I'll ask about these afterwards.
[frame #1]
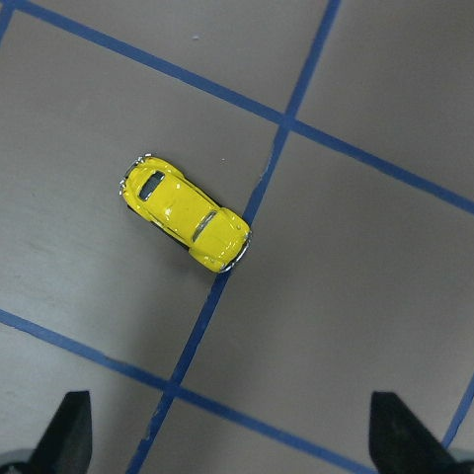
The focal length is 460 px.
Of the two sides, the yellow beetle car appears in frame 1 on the left.
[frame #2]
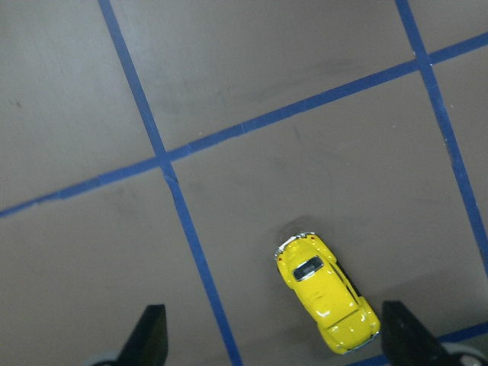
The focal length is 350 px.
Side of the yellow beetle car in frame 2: right.
